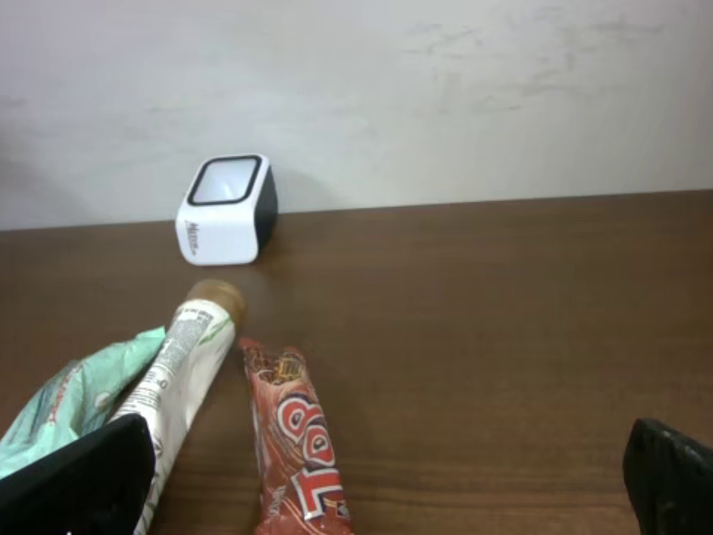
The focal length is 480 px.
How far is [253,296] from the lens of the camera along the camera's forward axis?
1.578ft

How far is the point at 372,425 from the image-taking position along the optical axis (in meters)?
0.315

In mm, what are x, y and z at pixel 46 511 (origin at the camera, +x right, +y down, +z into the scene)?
(-43, 34, 70)

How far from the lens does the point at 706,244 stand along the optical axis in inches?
17.72

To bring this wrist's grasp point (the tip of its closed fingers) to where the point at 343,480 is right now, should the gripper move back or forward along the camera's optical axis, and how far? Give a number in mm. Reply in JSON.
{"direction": "forward", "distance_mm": 186}

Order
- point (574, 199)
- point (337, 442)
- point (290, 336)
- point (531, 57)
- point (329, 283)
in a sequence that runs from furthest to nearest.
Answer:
1. point (574, 199)
2. point (531, 57)
3. point (329, 283)
4. point (290, 336)
5. point (337, 442)

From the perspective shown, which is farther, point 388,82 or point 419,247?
point 388,82

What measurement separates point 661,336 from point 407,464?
21.8 cm

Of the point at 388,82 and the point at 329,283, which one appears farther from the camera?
the point at 388,82

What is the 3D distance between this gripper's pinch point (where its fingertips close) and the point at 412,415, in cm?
23.4

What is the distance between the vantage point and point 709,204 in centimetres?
52.2

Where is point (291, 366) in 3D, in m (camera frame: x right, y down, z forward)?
(-0.044, 0.068, 0.338)

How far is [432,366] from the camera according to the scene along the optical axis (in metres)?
0.355

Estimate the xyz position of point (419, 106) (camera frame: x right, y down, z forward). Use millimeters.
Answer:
(75, -190, 565)

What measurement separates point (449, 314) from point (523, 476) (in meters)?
0.163

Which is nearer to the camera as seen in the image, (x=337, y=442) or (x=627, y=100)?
(x=337, y=442)

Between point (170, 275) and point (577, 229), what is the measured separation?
1.472 feet

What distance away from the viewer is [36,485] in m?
0.068

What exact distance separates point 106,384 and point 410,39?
44.9 centimetres

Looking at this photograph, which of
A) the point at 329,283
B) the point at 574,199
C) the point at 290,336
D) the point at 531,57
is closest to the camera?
the point at 290,336

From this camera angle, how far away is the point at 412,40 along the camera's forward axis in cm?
53.1

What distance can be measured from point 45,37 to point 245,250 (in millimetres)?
363

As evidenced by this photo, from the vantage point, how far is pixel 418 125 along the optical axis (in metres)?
0.576

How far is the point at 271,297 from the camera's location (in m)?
0.473

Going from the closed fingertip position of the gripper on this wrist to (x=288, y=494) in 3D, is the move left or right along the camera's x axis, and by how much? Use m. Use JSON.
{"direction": "left", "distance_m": 0.040}

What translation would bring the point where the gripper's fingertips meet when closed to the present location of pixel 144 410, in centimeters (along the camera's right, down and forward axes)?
(-13.0, 5.0, 19.6)

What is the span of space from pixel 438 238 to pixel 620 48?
0.283 metres
